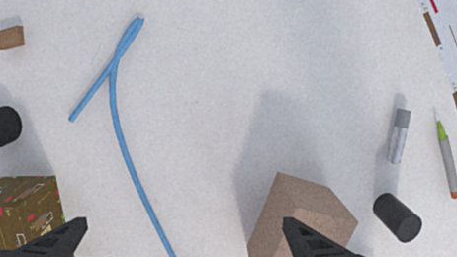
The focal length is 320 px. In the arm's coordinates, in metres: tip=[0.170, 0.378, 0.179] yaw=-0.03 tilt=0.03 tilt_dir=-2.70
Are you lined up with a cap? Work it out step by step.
Cap: pixel (1, 126)
Going straight down, the gripper lands at: (198, 143)
Gap right in the image ≈ -0.178 m
Gap up in the image ≈ 0.024 m
Image right, in the arm's axes = (cos(yaw), sin(yaw)) = (cos(-0.03), sin(-0.03)) = (1.000, -0.030)
Image up, in the arm's axes = (-sin(yaw), cos(yaw)) = (0.030, 1.000)
Move = gap right · image right + gap up · image up = -0.178 · (1.000, -0.030) + 0.024 · (0.030, 1.000) = (-0.177, 0.029) m
New position = tip + move = (0.170, 0.378) + (-0.177, 0.029) = (-0.007, 0.407) m
Distance to move = √((-0.177)² + 0.029²) = 0.179 m
Lined up (within 0.02 m)? 0.179 ≥ 0.02, so no
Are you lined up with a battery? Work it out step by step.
Battery: pixel (399, 135)
Going straight down, the gripper lands at: (198, 143)
Gap right in the image ≈ 0.182 m
Gap up in the image ≈ 0.010 m
Image right, in the arm's axes = (cos(yaw), sin(yaw)) = (cos(-0.03), sin(-0.03)) = (1.000, -0.030)
Image up, in the arm's axes = (-sin(yaw), cos(yaw)) = (0.030, 1.000)
Move = gap right · image right + gap up · image up = 0.182 · (1.000, -0.030) + 0.010 · (0.030, 1.000) = (0.182, 0.005) m
New position = tip + move = (0.170, 0.378) + (0.182, 0.005) = (0.352, 0.383) m
Distance to move = √(0.182² + 0.005²) = 0.182 m
Lined up (within 0.02 m)? 0.182 ≥ 0.02, so no
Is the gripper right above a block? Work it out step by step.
Block: pixel (10, 38)
Going straight down, the gripper lands at: (198, 143)
Gap right in the image ≈ -0.167 m
Gap up in the image ≈ 0.102 m
Image right, in the arm's axes = (cos(yaw), sin(yaw)) = (cos(-0.03), sin(-0.03)) = (1.000, -0.030)
Image up, in the arm's axes = (-sin(yaw), cos(yaw)) = (0.030, 1.000)
Move = gap right · image right + gap up · image up = -0.167 · (1.000, -0.030) + 0.102 · (0.030, 1.000) = (-0.164, 0.107) m
New position = tip + move = (0.170, 0.378) + (-0.164, 0.107) = (0.006, 0.485) m
Distance to move = √((-0.164)² + 0.107²) = 0.196 m
Lined up (within 0.02 m)? 0.196 ≥ 0.02, so no
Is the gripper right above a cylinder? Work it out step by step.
Cylinder: pixel (397, 217)
Going straight down, the gripper lands at: (198, 143)
Gap right in the image ≈ 0.174 m
Gap up in the image ≈ -0.056 m
Image right, in the arm's axes = (cos(yaw), sin(yaw)) = (cos(-0.03), sin(-0.03)) = (1.000, -0.030)
Image up, in the arm's axes = (-sin(yaw), cos(yaw)) = (0.030, 1.000)
Move = gap right · image right + gap up · image up = 0.174 · (1.000, -0.030) + (-0.056) · (0.030, 1.000) = (0.172, -0.061) m
New position = tip + move = (0.170, 0.378) + (0.172, -0.061) = (0.342, 0.317) m
Distance to move = √(0.172² + (-0.061)²) = 0.182 m
Lined up (within 0.02 m)? 0.182 ≥ 0.02, so no
